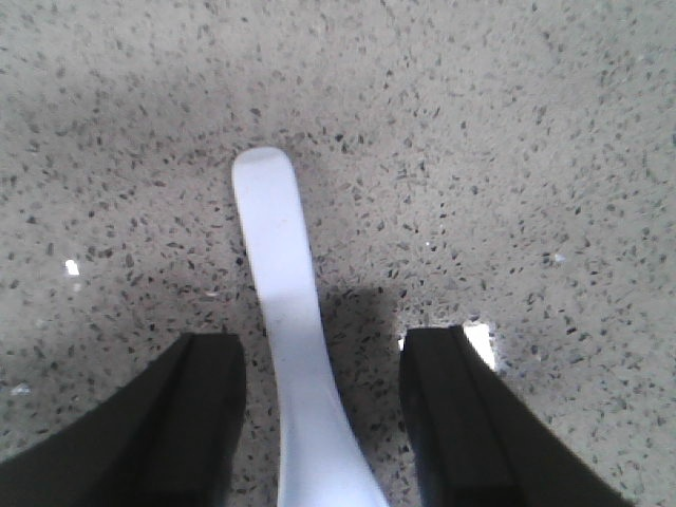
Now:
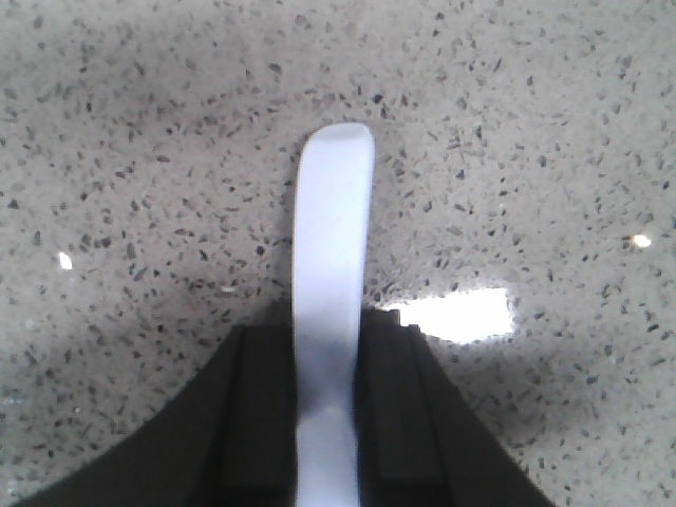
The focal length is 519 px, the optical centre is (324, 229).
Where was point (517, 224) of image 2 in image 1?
[454, 241]
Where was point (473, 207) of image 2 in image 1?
[418, 227]
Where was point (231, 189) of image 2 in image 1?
[216, 209]
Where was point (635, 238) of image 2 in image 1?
[553, 254]
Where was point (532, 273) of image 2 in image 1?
[468, 282]
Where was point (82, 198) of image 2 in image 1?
[90, 215]
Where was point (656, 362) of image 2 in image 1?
[575, 361]
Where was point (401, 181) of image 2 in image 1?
[359, 204]
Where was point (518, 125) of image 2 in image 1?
[454, 160]
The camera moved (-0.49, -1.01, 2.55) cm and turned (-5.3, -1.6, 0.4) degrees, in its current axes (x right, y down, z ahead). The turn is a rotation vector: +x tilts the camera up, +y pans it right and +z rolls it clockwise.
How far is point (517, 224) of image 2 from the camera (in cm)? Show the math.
Same point in image 1: (454, 241)
Lens distortion: small
With the camera's turn undone = (454, 241) rotated by (5.3, 1.6, -0.4) degrees = (470, 192)
Disparity in x = 470 − 517 = -47 px
Pixels from centre = 470 − 324 = 146 px
Depth = (focal length × move right − pixels from centre × move ahead) / disparity = (519 × (-0.49) − 146 × 2.55) / (-47) = (-254.31 − 372.3) / (-47) = -626.61 / (-47) = 13.3 cm
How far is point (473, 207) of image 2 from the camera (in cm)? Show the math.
Same point in image 1: (418, 227)
Lens distortion: small
With the camera's turn undone = (418, 227) rotated by (5.3, 1.6, -0.4) degrees = (433, 178)
Disparity in x = 433 − 473 = -40 px
Pixels from centre = 433 − 324 = 109 px
Depth = (focal length × move right − pixels from centre × move ahead) / disparity = (519 × (-0.49) − 109 × 2.55) / (-40) = (-254.31 − 277.95) / (-40) = -532.26 / (-40) = 13.3 cm
